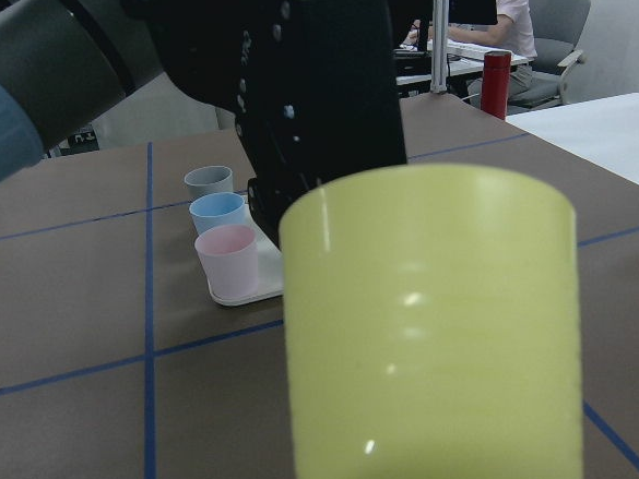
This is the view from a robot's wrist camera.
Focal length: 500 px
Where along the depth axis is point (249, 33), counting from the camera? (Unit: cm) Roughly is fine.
19 centimeters

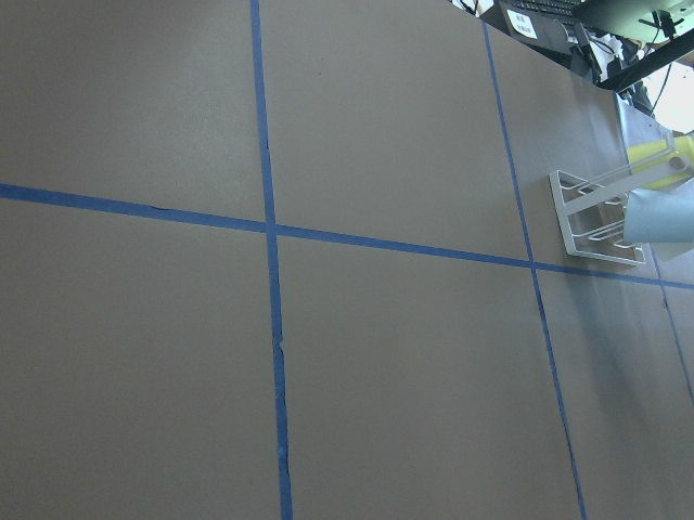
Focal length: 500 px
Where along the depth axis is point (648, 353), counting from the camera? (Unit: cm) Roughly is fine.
81 centimeters

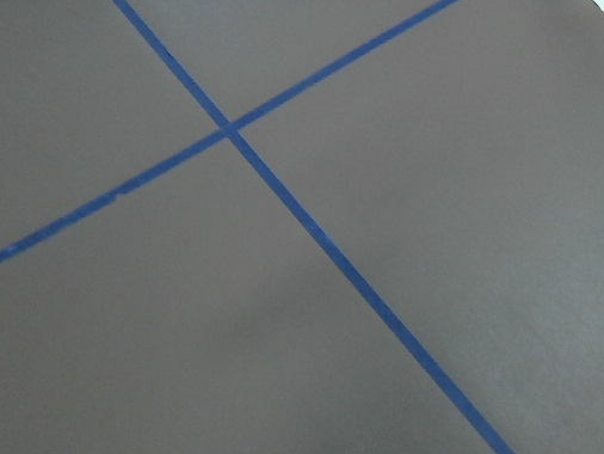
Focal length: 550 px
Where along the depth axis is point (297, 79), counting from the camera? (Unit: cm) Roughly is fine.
48 centimeters

